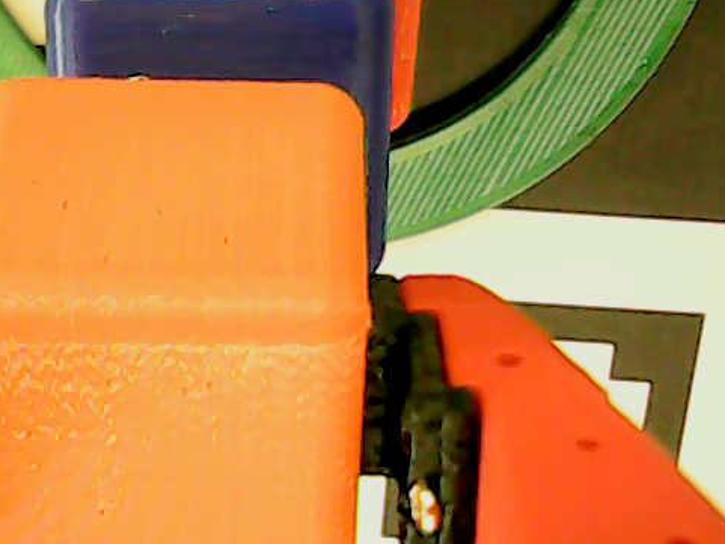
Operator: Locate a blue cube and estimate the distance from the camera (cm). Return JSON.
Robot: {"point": [214, 11], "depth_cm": 13.5}
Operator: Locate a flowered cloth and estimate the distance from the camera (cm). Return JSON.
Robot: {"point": null, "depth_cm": null}
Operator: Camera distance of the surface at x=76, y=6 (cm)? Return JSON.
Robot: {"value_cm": 13.5}
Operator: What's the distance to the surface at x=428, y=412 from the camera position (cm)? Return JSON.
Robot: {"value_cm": 10.3}
